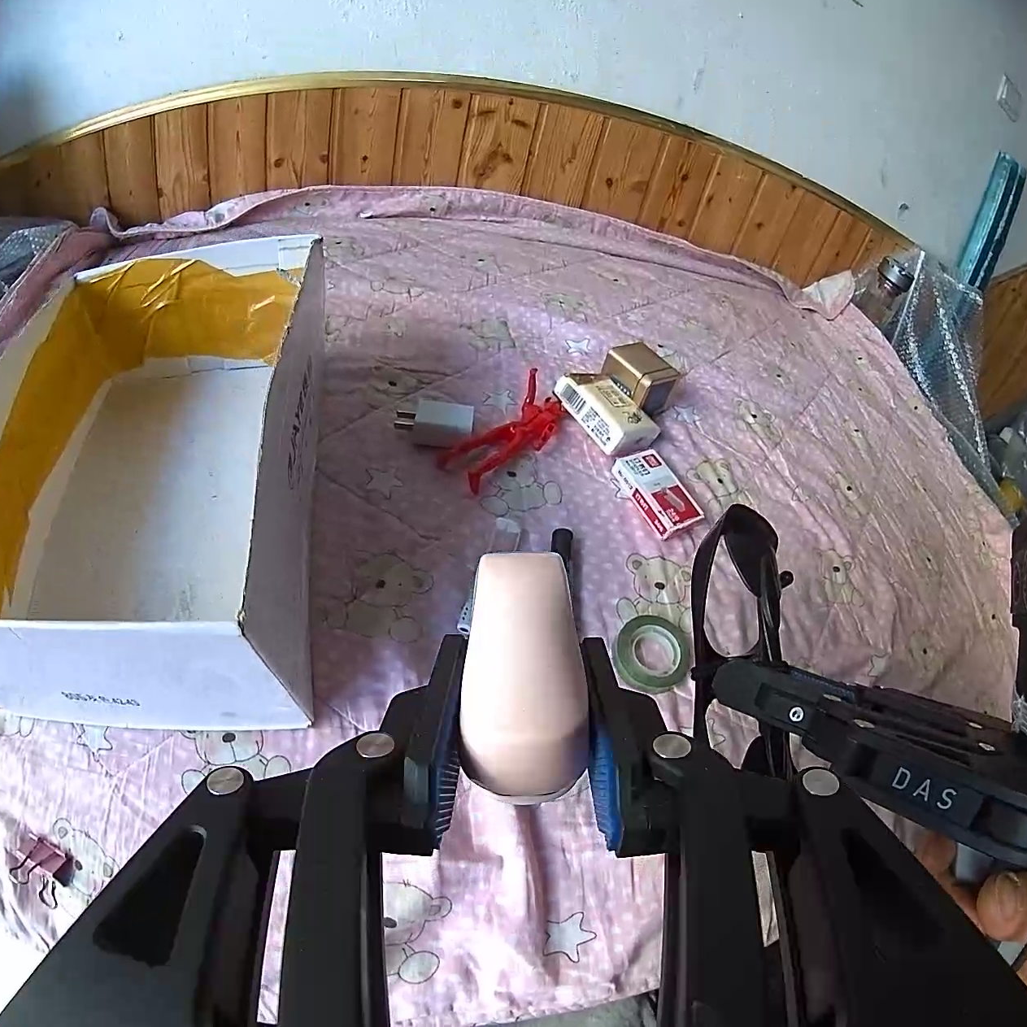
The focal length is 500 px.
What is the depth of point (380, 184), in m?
0.560
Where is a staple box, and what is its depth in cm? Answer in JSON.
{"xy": [657, 491], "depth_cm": 35.3}
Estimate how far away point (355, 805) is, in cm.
6.1
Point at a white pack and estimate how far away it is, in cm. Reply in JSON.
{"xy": [604, 414], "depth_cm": 36.8}
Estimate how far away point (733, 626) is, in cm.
31.0
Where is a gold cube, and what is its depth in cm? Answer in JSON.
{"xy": [645, 373], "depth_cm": 39.2}
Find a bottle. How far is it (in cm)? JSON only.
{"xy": [897, 280], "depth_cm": 60.3}
